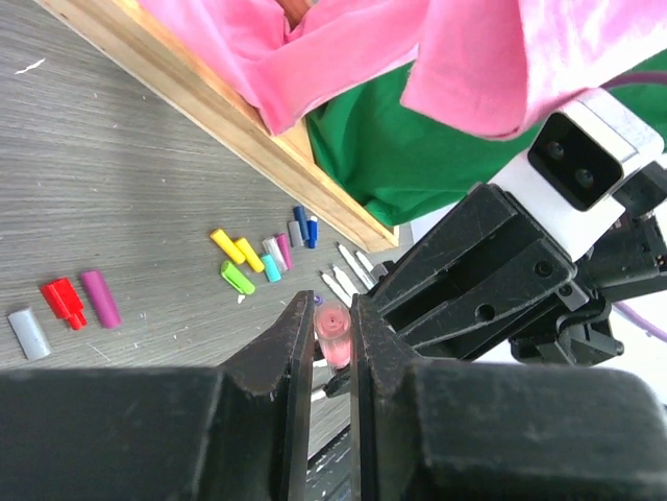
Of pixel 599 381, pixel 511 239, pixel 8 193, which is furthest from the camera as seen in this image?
pixel 8 193

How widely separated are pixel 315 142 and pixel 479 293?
0.399 meters

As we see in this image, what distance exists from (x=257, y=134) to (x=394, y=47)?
168mm

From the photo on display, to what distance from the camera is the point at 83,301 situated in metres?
0.274

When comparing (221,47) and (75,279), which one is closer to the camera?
(75,279)

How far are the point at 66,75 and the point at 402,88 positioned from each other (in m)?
0.348

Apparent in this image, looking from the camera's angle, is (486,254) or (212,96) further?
(212,96)

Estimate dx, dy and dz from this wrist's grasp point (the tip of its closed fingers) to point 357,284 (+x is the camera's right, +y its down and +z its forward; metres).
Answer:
(0.038, 0.031, 0.459)

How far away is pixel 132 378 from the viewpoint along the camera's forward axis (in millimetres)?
34

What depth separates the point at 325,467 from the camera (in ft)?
1.563

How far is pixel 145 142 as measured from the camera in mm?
334

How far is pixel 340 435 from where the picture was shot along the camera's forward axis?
513 mm

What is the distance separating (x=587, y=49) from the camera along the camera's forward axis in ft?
0.565

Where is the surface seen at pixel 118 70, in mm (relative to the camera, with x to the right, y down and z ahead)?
(-172, -145, 322)

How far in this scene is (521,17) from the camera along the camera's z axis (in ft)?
0.571

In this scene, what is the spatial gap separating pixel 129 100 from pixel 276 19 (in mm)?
235

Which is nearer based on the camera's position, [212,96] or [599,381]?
[599,381]

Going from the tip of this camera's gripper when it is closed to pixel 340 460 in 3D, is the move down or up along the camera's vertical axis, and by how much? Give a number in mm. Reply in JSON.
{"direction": "down", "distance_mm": 241}

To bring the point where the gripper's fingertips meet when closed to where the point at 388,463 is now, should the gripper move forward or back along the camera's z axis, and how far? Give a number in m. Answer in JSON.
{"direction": "back", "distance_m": 0.093}

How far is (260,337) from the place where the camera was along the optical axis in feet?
0.321

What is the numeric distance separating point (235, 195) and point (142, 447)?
400 mm

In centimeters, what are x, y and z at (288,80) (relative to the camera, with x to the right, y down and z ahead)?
(-3.9, -14.7, 35.0)

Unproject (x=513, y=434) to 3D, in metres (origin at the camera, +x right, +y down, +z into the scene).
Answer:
(0.014, 0.014, 0.031)

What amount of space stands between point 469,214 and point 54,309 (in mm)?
255

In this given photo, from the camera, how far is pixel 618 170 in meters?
0.167

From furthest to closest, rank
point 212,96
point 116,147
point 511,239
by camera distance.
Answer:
point 212,96
point 116,147
point 511,239

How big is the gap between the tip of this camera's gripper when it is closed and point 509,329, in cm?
11.1
